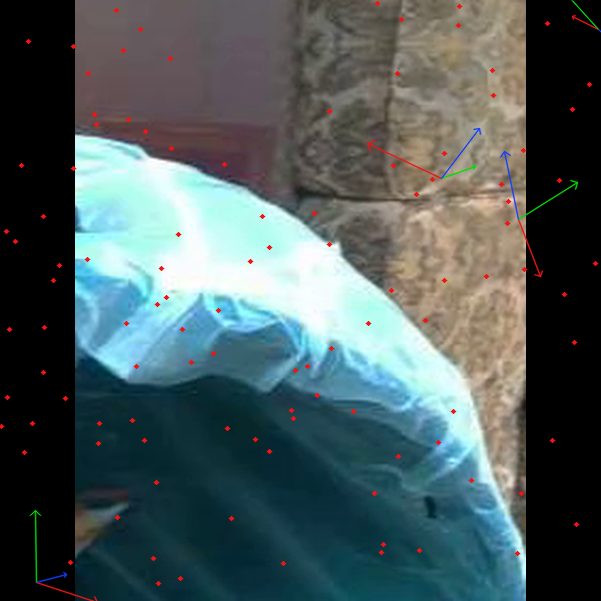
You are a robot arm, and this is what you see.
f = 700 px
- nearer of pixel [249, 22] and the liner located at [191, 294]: The liner located at [191, 294]
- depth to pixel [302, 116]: 46 inches
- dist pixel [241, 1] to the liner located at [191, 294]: 24 inches
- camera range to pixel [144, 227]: 8 inches
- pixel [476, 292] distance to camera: 54 inches
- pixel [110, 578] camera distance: 13 inches
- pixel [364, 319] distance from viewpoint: 8 inches
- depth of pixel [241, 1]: 28 inches
